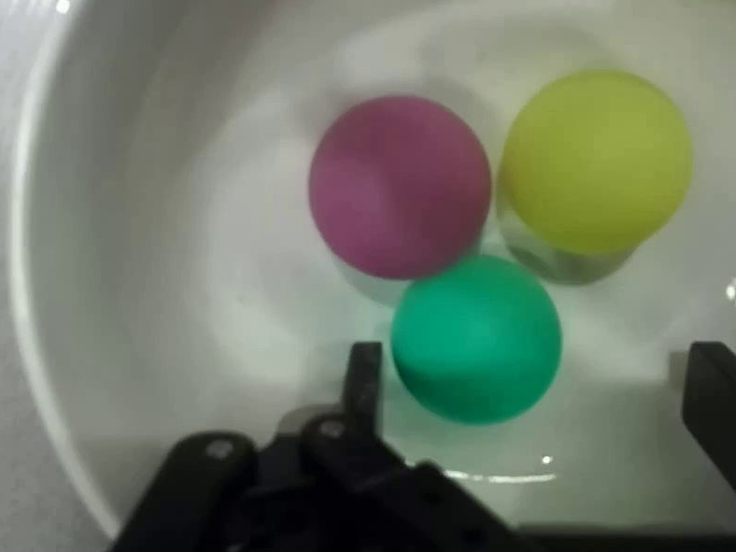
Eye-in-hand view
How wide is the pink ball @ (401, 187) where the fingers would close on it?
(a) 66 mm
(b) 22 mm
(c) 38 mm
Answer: c
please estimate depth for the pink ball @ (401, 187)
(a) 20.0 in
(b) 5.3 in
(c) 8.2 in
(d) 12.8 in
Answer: b
